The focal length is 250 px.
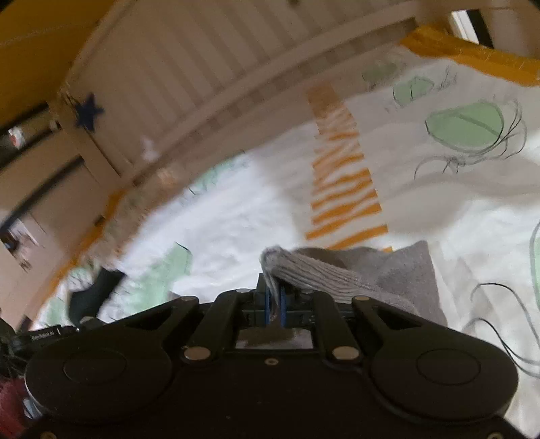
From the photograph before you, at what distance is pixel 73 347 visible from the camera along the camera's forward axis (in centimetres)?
4.6

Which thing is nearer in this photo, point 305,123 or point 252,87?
point 305,123

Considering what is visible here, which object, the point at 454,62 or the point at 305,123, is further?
the point at 305,123

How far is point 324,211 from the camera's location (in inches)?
13.26

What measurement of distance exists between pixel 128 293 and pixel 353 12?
121.3 cm

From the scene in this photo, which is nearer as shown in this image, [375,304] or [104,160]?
[375,304]

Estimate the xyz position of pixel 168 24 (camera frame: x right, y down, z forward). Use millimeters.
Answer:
(-477, -900, 810)

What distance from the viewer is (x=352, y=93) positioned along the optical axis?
25.80 inches

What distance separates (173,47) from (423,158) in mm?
1142

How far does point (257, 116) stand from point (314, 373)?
1039mm

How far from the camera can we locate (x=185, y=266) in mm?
472

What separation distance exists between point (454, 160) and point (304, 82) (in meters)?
0.818

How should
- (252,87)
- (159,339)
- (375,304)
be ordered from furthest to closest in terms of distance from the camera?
(252,87)
(375,304)
(159,339)

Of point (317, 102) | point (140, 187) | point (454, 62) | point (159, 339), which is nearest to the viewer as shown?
point (159, 339)

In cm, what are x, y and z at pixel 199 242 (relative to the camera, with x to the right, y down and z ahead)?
(-15.4, 4.3, 51.5)

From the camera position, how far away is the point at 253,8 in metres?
0.746

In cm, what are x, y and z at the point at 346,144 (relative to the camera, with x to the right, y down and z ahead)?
(13.3, -14.0, 42.7)

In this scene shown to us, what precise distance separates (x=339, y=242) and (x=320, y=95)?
0.683 meters

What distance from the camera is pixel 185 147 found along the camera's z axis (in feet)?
3.900

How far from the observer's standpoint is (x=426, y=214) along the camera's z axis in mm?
219

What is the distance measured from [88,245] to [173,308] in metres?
1.296

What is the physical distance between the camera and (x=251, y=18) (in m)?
0.774

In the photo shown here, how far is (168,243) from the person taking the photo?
0.631 metres
